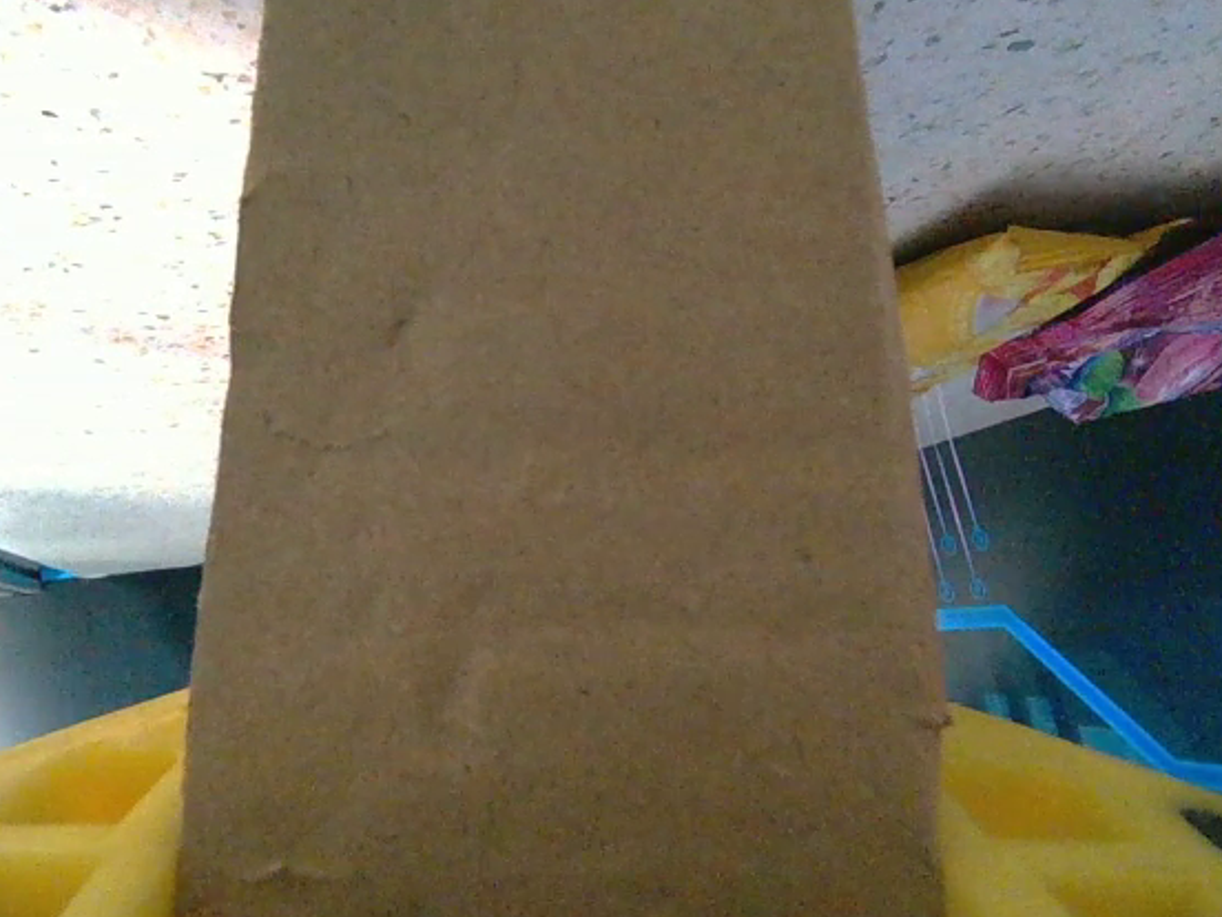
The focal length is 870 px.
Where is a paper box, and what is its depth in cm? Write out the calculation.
Position in the image: (558, 415)
Edges: (229, 392), (908, 392)
Apparent span = 908 - 229 = 679 px
Physical span ≈ 4.9 cm
Depth = focal length · physical span / apparent span = 870 · 4.9 / 679 = 6.3 cm
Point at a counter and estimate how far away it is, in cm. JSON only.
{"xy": [38, 193], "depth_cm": 15.5}
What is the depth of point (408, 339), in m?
0.062
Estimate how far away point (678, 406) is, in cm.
6.1
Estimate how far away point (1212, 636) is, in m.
0.532
